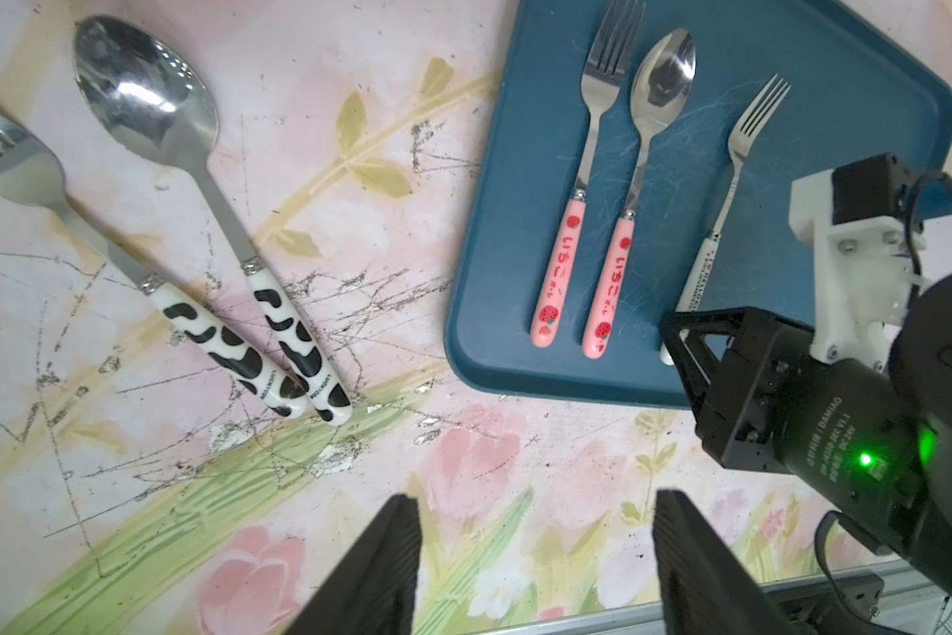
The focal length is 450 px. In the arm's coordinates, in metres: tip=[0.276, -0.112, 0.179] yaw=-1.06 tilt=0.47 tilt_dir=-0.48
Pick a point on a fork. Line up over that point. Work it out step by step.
Fork: at (618, 30)
Where the gripper would land: (418, 302)
Gap right in the image ≈ 0.109 m
Gap up in the image ≈ 0.133 m
Image right, in the arm's axes = (cos(yaw), sin(yaw)) = (cos(-1.06), sin(-1.06)) = (0.489, -0.872)
Image up, in the arm's axes = (-sin(yaw), cos(yaw)) = (0.872, 0.489)
Move = gap right * image right + gap up * image up = 0.109 * (0.489, -0.872) + 0.133 * (0.872, 0.489) = (0.169, -0.030) m
Target = tip + move = (0.276, -0.112) + (0.169, -0.030) = (0.445, -0.142) m
Length of the move = sqrt(0.169^2 + (-0.030)^2) = 0.172 m
Lined up to begin with (within 0.02 m)? 0.172 >= 0.02, so no
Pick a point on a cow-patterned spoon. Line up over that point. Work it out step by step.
Cow-patterned spoon: at (146, 94)
Where the gripper would land: (418, 302)
Gap right in the image ≈ -0.095 m
Gap up in the image ≈ 0.092 m
Image right, in the arm's axes = (cos(yaw), sin(yaw)) = (cos(-1.06), sin(-1.06)) = (0.489, -0.872)
Image up, in the arm's axes = (-sin(yaw), cos(yaw)) = (0.872, 0.489)
Move = gap right * image right + gap up * image up = -0.095 * (0.489, -0.872) + 0.092 * (0.872, 0.489) = (0.034, 0.128) m
Target = tip + move = (0.276, -0.112) + (0.034, 0.128) = (0.310, 0.016) m
Length of the move = sqrt(0.034^2 + 0.128^2) = 0.132 m
Lined up to begin with (within 0.02 m)? 0.132 >= 0.02, so no
